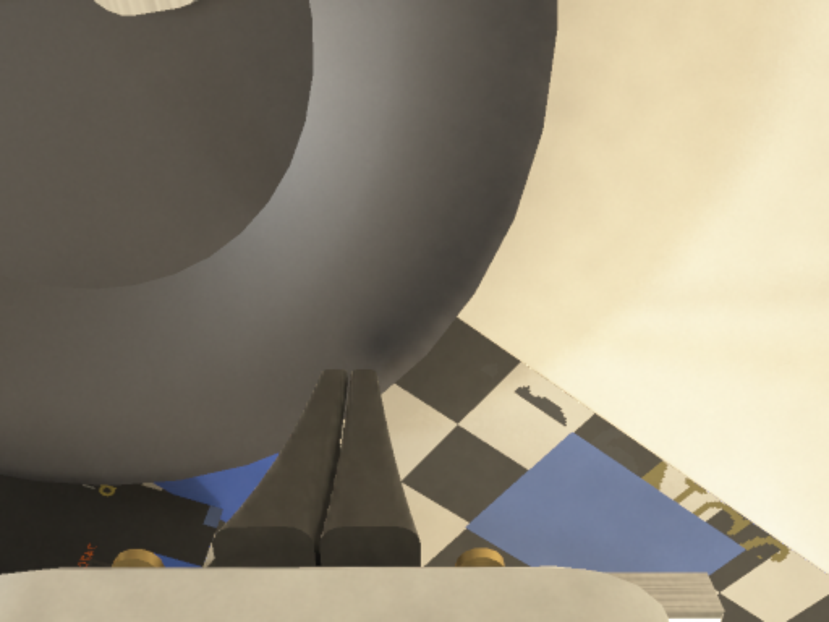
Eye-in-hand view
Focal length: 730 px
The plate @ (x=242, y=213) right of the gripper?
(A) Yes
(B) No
B

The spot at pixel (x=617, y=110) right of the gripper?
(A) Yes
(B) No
A

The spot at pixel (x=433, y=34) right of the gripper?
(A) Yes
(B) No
A

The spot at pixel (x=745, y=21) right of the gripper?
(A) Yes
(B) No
A

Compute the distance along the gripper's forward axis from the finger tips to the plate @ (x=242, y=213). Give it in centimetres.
1.9 centimetres

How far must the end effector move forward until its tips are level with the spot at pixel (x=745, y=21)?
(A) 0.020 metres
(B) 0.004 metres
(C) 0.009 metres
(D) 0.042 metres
A

